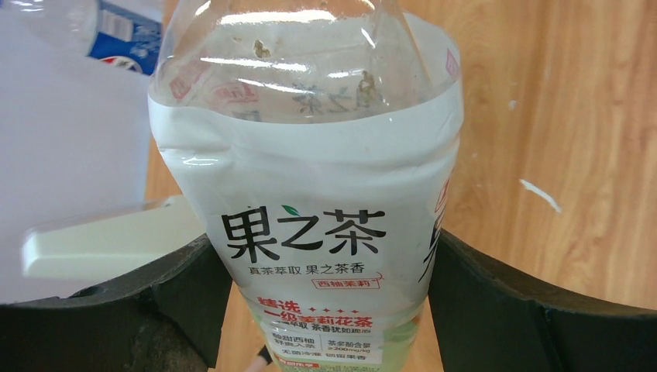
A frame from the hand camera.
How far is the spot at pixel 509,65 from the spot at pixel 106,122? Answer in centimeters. 59.3
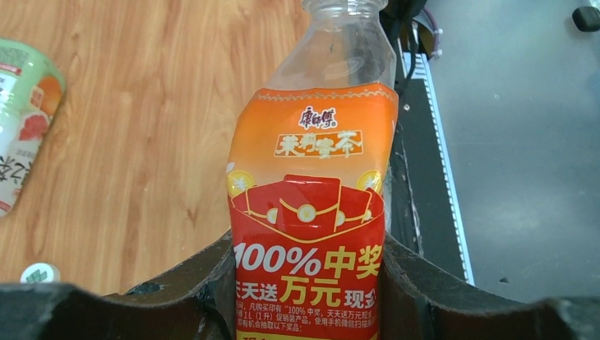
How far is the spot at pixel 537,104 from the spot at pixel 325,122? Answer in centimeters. 59.6
